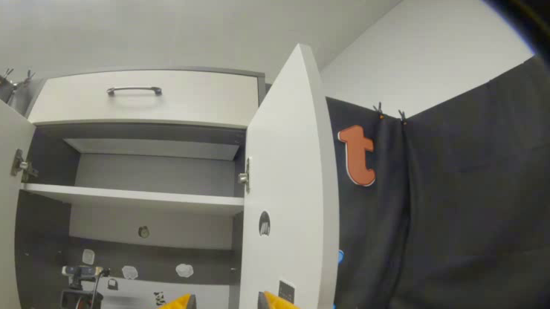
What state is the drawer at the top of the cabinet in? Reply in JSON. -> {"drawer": "shut"}
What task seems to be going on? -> The robot seems to be opening or closing the cabinet doors, or reaching inside the cabinet.
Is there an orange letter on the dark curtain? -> Yes, an orange letter "t" is on the dark curtain.
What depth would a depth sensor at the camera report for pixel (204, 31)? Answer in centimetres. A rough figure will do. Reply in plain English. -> Around 173 centimeters.
